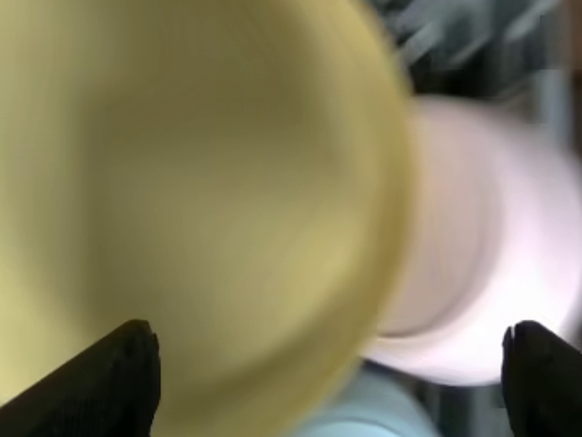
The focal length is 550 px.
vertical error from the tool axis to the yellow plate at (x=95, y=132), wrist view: up by 4 millimeters
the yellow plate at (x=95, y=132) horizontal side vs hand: left
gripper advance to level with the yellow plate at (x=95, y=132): 87 millimeters
